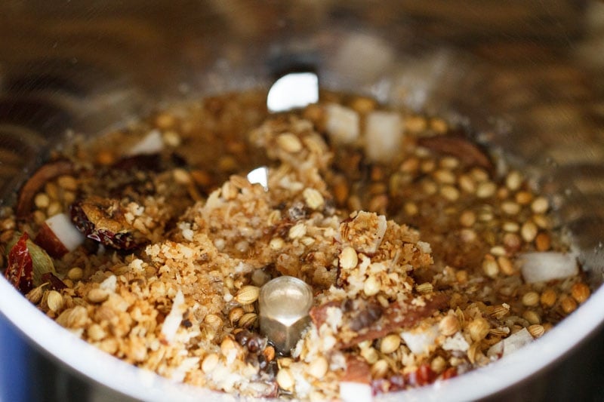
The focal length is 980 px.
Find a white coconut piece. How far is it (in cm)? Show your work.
Position in the image: (547, 265)
Edges: (520, 267), (577, 265)
Apparent span = sqrt((577 - 520)^2 + (267 - 265)^2) = 57 px
Actual span ≈ 1.3 cm
Distance = focal length * actual span / apparent span = 980 * 1.3 / 57 = 22.4 cm
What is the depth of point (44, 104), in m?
0.228
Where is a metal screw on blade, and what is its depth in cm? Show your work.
Position in the image: (285, 311)
Edges: (281, 352), (288, 276)
Apparent span = sqrt((288 - 281)^2 + (352 - 276)^2) = 76 px
Actual span ≈ 1.5 cm
Distance = focal length * actual span / apparent span = 980 * 1.5 / 76 = 19.3 cm
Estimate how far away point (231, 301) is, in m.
0.195
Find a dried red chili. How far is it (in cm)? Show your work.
Position in the image: (20, 265)
Edges: (21, 235), (22, 293)
Apparent span = sqrt((22 - 21)^2 + (293 - 235)^2) = 58 px
Actual span ≈ 1.1 cm
Distance = focal length * actual span / apparent span = 980 * 1.1 / 58 = 18.6 cm
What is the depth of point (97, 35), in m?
0.231
